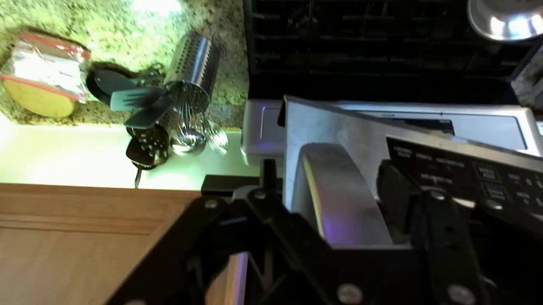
### Report the depth value at the point at (425, 221). (Unit: centimeters)
About 10.4 centimetres from the camera.

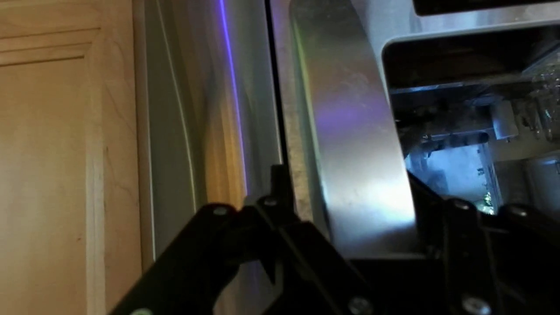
### Report the depth value at the point at (118, 141). (Unit: centimeters)
About 26.2 centimetres from the camera.

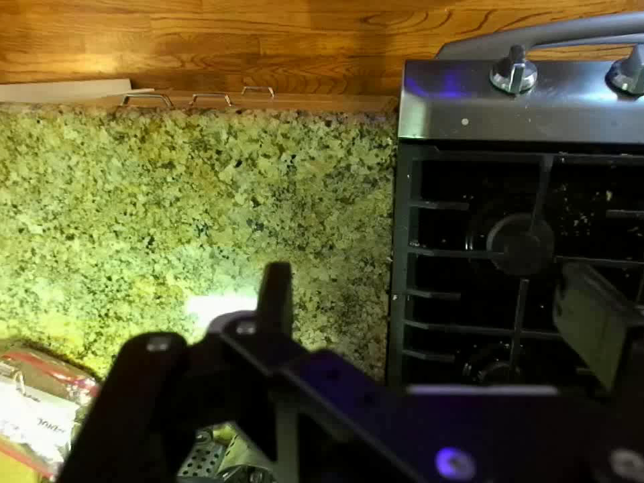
### Report the depth value at the point at (373, 337). (Unit: centimeters)
About 68.3 centimetres from the camera.

